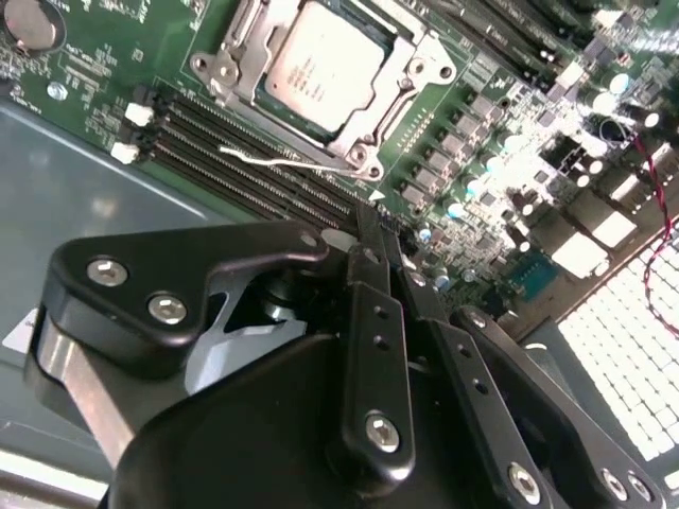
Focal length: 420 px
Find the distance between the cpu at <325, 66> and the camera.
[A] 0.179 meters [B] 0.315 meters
[A] 0.179 meters
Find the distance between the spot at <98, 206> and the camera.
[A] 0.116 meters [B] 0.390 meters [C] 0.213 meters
[C] 0.213 meters
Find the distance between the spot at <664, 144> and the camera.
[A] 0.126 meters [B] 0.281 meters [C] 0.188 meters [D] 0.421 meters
[C] 0.188 meters
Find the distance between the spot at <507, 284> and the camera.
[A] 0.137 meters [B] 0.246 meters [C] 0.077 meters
[B] 0.246 meters
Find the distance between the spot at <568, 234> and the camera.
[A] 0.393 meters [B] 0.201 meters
[B] 0.201 meters
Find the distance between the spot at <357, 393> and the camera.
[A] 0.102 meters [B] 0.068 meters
[B] 0.068 meters
